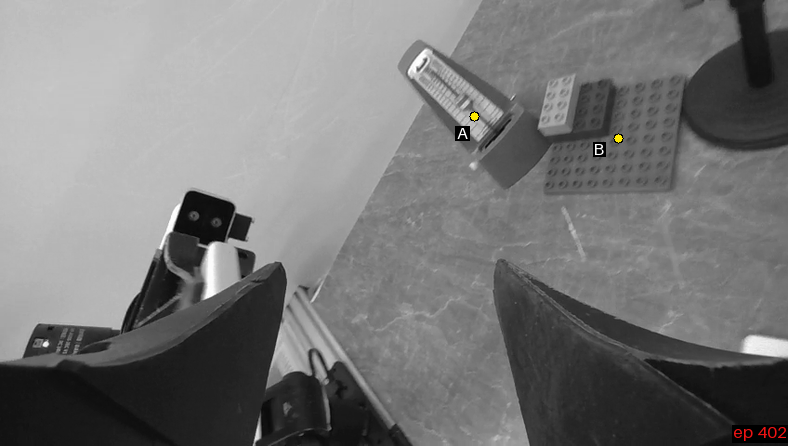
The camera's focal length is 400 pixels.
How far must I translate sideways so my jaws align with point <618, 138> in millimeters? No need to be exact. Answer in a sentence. With respect to the gripper tips, the lateral displacement of point <618, 138> is 244 millimeters right.
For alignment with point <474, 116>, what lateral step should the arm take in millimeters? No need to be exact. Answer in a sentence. Relative to the jaws, the side-to-side position of point <474, 116> is 97 millimeters right.
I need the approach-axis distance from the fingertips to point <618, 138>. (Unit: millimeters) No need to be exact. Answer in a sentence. To be level with point <618, 138>, the gripper must still advance 259 millimeters.
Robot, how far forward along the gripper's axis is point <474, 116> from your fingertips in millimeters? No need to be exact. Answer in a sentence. The gripper's remaining advance to be level with point <474, 116> is 306 millimeters.
